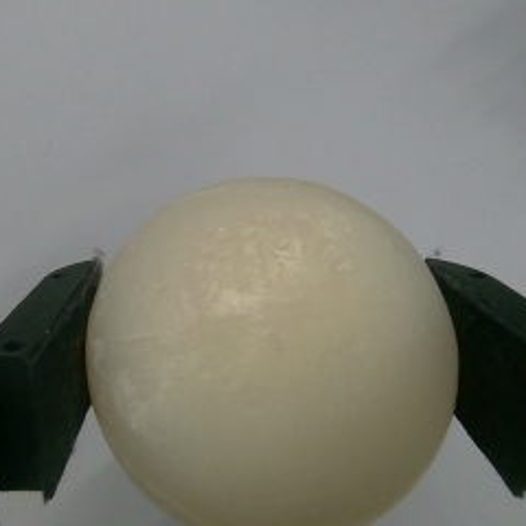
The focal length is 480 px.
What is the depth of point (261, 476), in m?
0.067
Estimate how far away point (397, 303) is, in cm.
7.5
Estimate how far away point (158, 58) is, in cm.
25.6
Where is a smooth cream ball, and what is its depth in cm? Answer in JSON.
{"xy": [272, 364], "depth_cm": 7.0}
